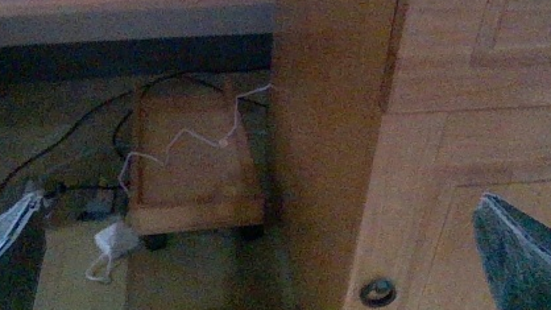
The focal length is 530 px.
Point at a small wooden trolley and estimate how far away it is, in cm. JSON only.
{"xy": [193, 157], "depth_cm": 115.8}
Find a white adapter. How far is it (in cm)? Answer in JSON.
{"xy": [111, 243], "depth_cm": 101.6}
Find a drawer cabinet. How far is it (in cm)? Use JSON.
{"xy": [502, 104], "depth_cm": 45.3}
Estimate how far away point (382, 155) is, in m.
0.478
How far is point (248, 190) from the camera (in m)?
1.051
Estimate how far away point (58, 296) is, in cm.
93.6
